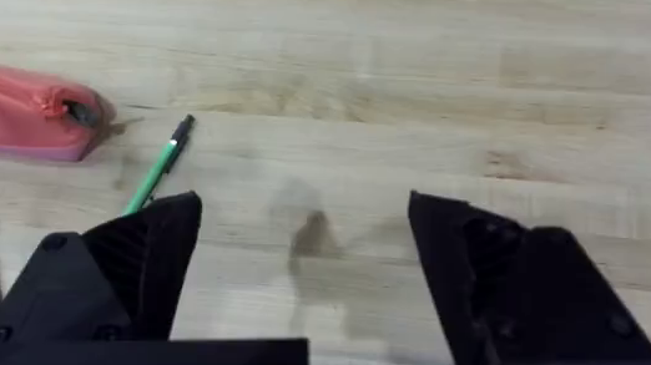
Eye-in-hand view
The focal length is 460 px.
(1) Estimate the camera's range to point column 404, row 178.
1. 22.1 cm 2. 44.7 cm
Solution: 2. 44.7 cm
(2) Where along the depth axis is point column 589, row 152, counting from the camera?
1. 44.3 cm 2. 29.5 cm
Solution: 1. 44.3 cm
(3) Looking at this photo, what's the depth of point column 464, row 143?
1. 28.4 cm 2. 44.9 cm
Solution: 2. 44.9 cm
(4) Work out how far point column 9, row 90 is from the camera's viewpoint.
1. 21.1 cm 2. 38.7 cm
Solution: 2. 38.7 cm
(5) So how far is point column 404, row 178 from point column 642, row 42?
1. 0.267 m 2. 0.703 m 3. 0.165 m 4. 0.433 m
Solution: 1. 0.267 m
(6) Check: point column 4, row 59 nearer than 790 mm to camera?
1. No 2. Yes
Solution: 2. Yes
